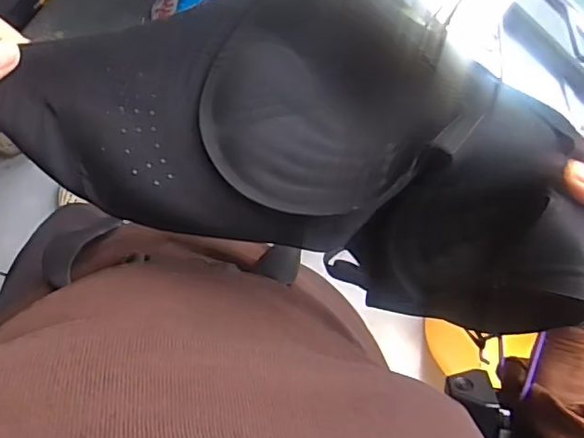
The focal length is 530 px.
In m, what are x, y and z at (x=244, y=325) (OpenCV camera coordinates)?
(-0.025, 0.054, 0.280)

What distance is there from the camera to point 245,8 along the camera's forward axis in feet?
0.91

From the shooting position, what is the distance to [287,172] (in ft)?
0.87

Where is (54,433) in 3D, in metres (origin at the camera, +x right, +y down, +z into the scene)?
(-0.080, 0.072, 0.185)

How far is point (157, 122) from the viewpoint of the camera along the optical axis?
275 millimetres

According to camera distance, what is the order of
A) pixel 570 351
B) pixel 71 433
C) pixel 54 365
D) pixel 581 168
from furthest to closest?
pixel 570 351, pixel 581 168, pixel 54 365, pixel 71 433

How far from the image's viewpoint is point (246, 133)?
27.5cm

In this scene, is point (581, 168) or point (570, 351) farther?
point (570, 351)

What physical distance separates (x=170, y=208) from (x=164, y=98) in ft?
0.19

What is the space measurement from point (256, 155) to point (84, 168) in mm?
90

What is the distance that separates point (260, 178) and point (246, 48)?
0.240 ft

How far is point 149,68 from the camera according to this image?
27.5 centimetres

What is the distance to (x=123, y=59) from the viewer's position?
273 mm

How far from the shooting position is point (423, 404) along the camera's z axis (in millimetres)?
247

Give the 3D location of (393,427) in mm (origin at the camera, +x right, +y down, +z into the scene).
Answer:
(42, 85, 226)

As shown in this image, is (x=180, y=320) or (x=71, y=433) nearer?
(x=71, y=433)

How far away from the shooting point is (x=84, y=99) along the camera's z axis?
26.9cm

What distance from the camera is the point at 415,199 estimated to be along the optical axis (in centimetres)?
26.0

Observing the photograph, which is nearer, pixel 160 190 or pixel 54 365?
pixel 54 365

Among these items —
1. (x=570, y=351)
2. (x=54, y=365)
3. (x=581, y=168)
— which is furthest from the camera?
(x=570, y=351)

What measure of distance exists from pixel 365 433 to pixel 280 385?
0.04m

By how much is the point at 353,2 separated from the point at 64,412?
23.0cm
